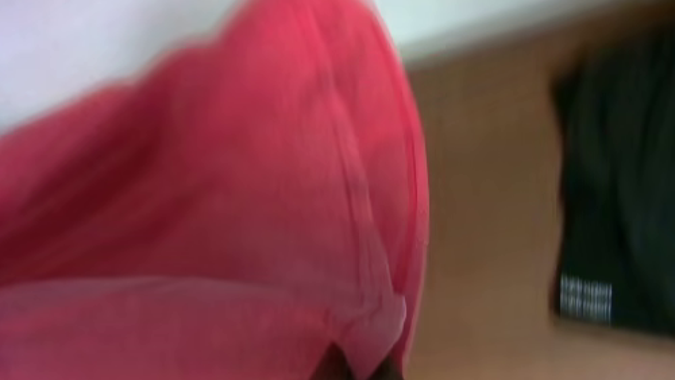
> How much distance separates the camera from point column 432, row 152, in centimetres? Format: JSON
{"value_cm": 56.5}
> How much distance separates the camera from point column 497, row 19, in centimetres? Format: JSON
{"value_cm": 58.6}
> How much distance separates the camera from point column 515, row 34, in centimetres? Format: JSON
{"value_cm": 58.3}
